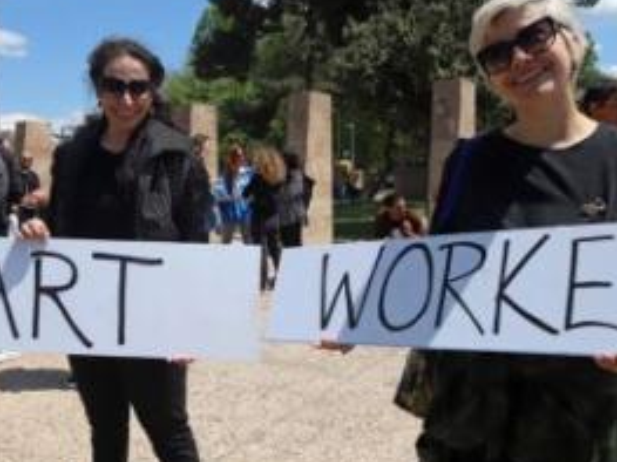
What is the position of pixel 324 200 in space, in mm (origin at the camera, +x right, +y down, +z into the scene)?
(233, -503, 11940)

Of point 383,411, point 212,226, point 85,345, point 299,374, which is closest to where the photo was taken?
point 85,345

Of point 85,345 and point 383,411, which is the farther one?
point 383,411

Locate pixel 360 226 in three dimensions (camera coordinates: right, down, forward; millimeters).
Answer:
(1348, -106, 19543)

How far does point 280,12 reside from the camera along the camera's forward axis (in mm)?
30589

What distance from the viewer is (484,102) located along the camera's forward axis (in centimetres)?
1875

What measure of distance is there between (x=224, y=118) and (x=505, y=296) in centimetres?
4323

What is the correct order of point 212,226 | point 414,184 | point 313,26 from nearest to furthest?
point 212,226 < point 313,26 < point 414,184

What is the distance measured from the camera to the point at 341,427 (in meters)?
4.41

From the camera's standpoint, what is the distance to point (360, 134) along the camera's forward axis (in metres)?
36.8

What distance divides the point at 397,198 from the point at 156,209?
4.30 ft

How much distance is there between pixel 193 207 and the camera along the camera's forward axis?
8.42 ft

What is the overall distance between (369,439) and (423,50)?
15.3m

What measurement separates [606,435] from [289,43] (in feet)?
88.8

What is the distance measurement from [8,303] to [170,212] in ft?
2.12

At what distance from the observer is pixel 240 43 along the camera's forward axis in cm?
3369

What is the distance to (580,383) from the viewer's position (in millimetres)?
1704

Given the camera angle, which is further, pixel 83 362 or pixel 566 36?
pixel 83 362

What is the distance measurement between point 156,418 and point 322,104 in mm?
9876

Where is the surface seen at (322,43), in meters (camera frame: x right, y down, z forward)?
(0.39, -6.55, 24.98)

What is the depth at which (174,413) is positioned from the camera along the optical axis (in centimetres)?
251

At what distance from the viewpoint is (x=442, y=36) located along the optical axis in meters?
18.1
